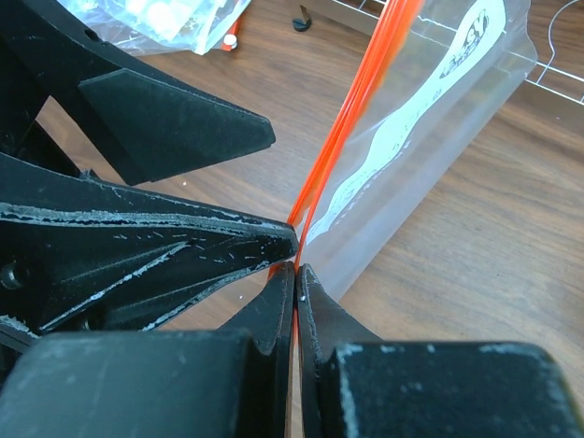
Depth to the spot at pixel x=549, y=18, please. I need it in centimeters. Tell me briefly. 37.4 cm.
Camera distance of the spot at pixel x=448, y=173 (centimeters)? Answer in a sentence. That's 37.5 cm.
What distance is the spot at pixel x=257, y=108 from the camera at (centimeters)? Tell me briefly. Around 45.4 cm.
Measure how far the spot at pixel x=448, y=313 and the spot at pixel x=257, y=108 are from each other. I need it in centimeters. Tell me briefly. About 31.6 cm apart.
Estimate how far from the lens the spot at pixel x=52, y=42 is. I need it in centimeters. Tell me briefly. Roughly 12.9 cm from the viewpoint.
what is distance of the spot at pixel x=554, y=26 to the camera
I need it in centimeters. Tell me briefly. Roughly 37.1 cm from the viewpoint.
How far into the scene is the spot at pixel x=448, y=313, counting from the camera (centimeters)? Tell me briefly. About 35.0 cm from the camera.
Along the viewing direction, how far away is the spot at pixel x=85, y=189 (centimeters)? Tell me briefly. 9.7 cm, roughly.
